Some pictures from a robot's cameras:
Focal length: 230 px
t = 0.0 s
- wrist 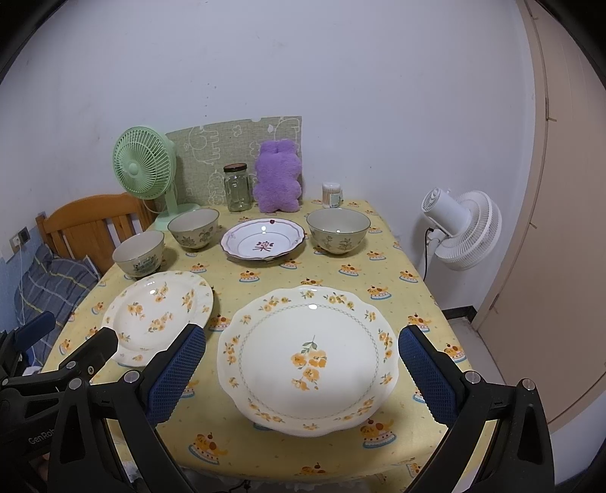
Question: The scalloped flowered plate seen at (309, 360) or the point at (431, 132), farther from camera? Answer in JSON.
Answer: {"estimate": "point at (431, 132)"}

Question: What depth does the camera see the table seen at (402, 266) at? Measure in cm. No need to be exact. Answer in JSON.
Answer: {"estimate_cm": 44}

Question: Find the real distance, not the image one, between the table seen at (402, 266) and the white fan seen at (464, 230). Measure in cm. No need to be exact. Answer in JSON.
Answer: {"estimate_cm": 36}

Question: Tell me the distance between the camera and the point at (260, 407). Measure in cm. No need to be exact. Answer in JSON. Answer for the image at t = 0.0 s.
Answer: {"estimate_cm": 20}

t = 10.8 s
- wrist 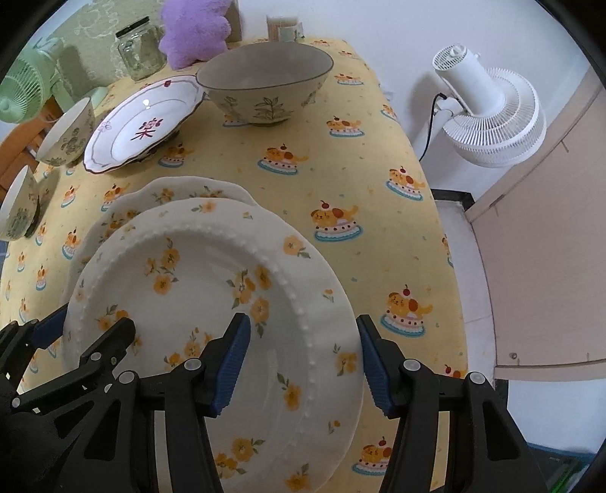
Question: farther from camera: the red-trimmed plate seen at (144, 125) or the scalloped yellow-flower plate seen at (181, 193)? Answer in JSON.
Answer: {"estimate": "red-trimmed plate"}

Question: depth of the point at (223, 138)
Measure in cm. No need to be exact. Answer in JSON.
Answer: {"estimate_cm": 21}

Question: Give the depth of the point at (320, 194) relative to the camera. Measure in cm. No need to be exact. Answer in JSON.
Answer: {"estimate_cm": 19}

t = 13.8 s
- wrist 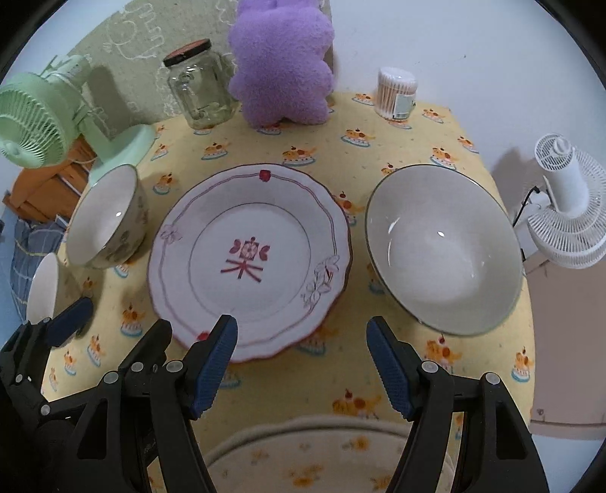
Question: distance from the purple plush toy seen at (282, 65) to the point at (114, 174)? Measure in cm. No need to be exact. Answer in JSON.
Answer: {"estimate_cm": 24}

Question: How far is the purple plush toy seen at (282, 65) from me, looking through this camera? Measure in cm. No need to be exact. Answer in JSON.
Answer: {"estimate_cm": 20}

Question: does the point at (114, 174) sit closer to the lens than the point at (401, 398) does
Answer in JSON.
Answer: {"estimate": false}

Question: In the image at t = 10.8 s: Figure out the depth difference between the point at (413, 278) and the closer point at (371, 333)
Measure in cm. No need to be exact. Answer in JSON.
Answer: {"estimate_cm": 7}

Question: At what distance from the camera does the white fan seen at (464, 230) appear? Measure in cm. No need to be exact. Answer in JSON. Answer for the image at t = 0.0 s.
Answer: {"estimate_cm": 60}

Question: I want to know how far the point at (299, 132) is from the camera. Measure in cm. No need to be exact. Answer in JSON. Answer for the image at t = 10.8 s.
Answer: {"estimate_cm": 21}

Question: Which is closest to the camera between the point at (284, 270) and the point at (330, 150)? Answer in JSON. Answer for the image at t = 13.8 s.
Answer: {"estimate": "point at (284, 270)"}

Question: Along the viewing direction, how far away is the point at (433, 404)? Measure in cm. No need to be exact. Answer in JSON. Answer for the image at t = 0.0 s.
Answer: {"estimate_cm": 7}

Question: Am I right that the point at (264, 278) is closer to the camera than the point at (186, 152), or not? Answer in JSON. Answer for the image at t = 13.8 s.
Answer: {"estimate": true}

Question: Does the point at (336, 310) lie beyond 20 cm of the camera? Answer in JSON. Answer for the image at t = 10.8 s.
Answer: {"estimate": false}

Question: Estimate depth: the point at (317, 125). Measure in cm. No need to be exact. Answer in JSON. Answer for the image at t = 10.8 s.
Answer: {"estimate_cm": 21}

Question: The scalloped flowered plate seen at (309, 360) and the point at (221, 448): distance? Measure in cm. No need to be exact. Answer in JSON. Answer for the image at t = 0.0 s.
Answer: {"estimate_cm": 15}

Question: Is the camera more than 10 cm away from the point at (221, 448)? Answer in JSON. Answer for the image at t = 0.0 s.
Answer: {"estimate": true}

